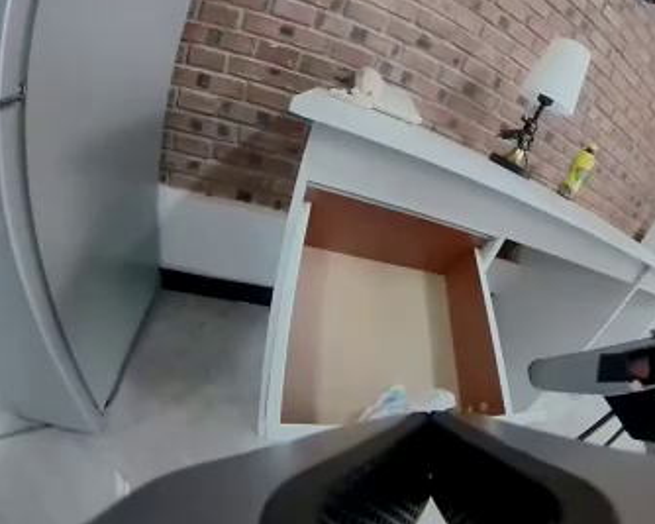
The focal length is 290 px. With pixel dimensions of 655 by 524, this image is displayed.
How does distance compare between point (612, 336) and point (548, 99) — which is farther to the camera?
point (612, 336)

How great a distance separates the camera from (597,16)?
56.0cm

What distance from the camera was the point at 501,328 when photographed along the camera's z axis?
100.0 cm

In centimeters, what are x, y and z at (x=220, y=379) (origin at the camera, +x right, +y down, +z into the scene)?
(-31.5, 32.4, 84.1)

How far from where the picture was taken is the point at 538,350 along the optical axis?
794 millimetres

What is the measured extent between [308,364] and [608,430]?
1408 mm

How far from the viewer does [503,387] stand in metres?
0.32

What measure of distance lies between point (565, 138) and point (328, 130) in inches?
41.20

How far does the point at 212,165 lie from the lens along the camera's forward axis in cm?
89.0

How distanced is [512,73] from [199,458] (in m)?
1.39

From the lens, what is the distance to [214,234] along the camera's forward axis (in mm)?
978

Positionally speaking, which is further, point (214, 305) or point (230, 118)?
point (214, 305)

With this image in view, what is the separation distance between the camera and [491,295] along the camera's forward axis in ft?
3.54

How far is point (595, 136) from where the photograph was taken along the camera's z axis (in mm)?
804

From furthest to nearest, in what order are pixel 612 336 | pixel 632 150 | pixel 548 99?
pixel 632 150 → pixel 612 336 → pixel 548 99

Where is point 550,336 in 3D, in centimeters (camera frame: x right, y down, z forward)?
(70.3, 25.0, 75.6)

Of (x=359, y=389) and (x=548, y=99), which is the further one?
(x=548, y=99)

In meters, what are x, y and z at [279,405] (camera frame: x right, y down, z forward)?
(-0.050, 0.131, 0.270)

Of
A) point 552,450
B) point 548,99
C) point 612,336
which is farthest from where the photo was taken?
point 612,336

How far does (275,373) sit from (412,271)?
321 mm

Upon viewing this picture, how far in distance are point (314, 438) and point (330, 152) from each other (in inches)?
12.45

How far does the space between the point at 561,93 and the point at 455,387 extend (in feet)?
2.36

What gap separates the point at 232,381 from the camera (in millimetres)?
844
